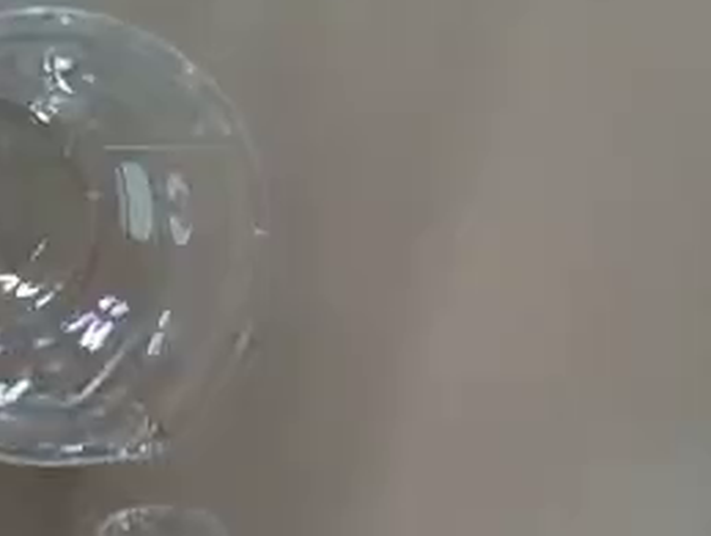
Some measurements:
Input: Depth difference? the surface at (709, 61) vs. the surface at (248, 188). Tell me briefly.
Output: By about 2.9 in.
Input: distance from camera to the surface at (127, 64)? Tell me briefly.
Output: The depth is 10.8 in.
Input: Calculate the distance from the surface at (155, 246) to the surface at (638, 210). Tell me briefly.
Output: Around 6.5 in.
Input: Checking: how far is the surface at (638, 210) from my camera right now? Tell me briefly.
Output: 14.2 in or so.
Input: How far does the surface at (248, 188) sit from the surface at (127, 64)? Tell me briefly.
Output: ~1.8 in
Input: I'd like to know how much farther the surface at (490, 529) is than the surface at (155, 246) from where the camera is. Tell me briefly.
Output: Around 2.7 in, I think.
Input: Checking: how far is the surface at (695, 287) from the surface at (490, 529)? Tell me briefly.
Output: It comes to 4.3 in.
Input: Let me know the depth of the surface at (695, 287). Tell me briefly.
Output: I'd estimate 14.9 in.
